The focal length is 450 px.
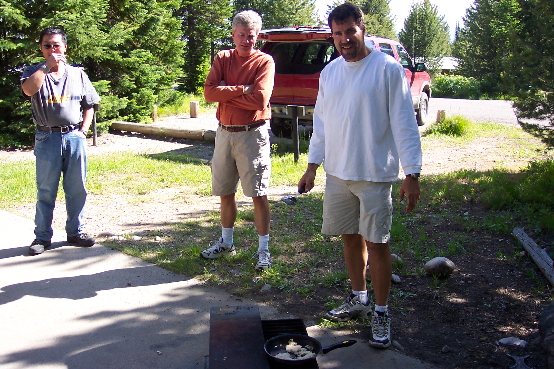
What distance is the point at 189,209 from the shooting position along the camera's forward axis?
5.87 m

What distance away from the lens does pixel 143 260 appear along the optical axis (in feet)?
14.3

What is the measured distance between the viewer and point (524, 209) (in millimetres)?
4949

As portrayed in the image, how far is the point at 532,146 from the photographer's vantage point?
8.85 metres

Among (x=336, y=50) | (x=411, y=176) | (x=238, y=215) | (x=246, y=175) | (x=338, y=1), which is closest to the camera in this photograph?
(x=411, y=176)

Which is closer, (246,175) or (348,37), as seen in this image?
(348,37)

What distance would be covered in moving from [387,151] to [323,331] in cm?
131

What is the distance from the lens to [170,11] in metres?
14.0

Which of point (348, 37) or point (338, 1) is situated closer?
point (348, 37)

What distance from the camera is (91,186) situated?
6.83 m

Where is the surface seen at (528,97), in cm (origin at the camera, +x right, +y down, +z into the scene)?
(301, -105, 541)

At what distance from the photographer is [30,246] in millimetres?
4445

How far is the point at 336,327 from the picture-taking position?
3156 mm

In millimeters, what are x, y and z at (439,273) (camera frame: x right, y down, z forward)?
(1367, 748, 3791)

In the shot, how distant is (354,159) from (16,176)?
20.7ft

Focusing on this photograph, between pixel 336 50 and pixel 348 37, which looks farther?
pixel 336 50

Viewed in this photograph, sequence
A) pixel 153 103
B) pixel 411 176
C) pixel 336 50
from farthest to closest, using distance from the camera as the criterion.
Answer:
pixel 153 103 → pixel 336 50 → pixel 411 176

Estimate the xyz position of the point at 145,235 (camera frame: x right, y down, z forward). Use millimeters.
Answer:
(-1464, 563, 5008)

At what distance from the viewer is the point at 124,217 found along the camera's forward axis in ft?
18.4

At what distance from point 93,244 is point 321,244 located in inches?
93.6

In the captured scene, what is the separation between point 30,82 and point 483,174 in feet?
19.2

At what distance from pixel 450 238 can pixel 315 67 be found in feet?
16.3

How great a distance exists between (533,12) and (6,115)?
1016cm
